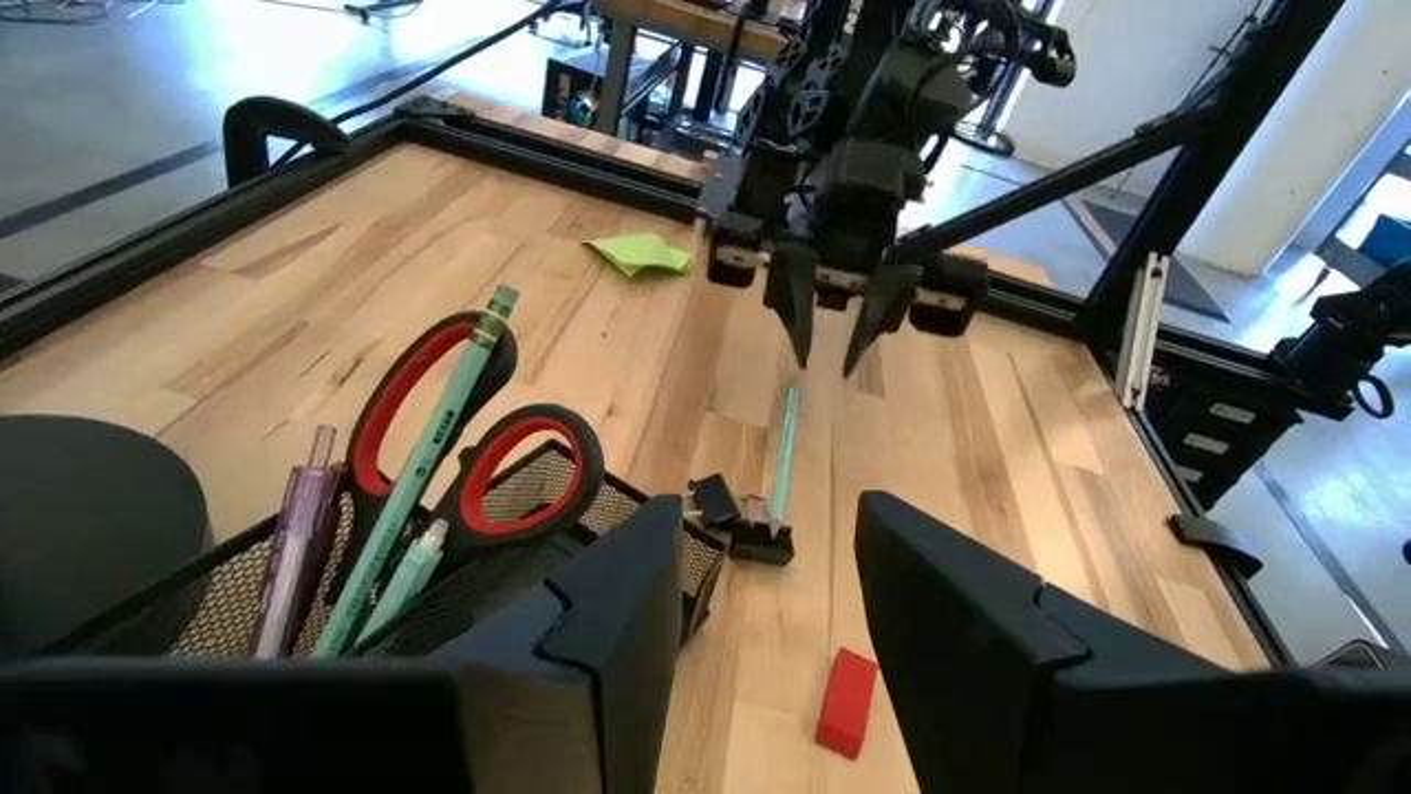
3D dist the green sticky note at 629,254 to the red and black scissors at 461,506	43.0 centimetres.
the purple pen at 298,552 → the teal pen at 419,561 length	3.5 centimetres.
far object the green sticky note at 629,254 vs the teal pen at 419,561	The green sticky note.
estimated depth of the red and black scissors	21.5 centimetres.
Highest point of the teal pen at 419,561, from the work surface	11.0 centimetres.
